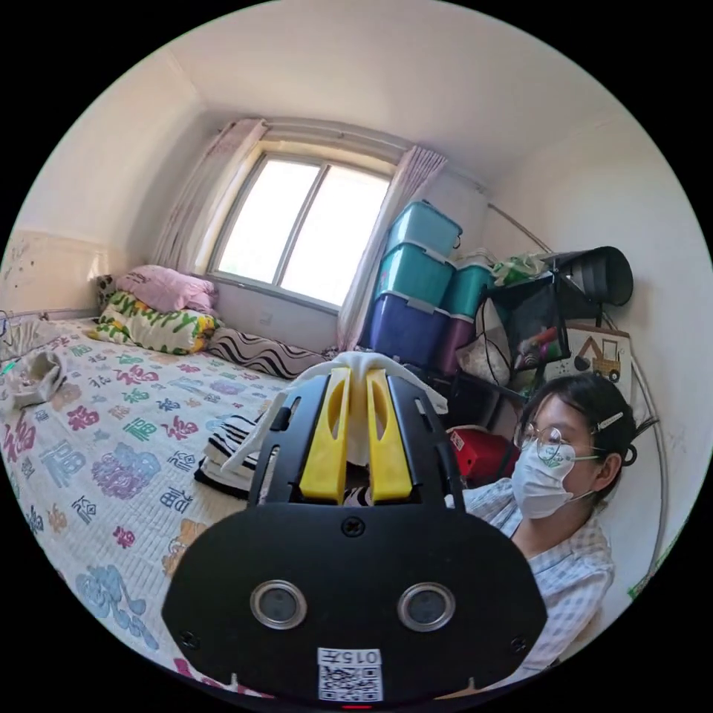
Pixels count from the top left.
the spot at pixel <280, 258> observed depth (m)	1.67
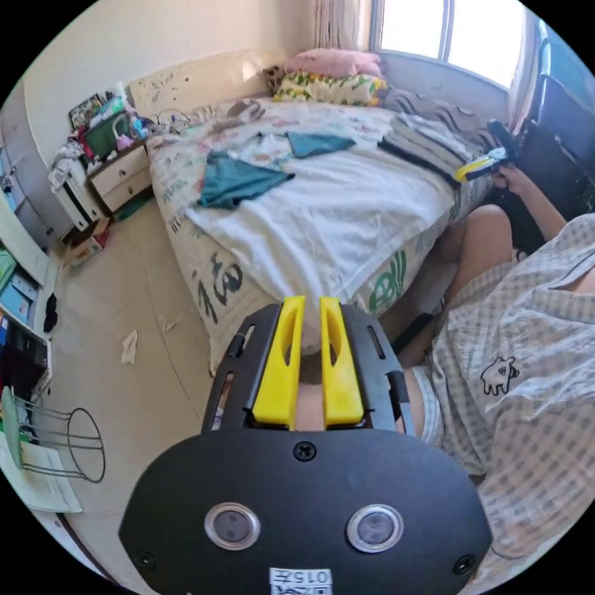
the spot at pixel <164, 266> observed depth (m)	0.94
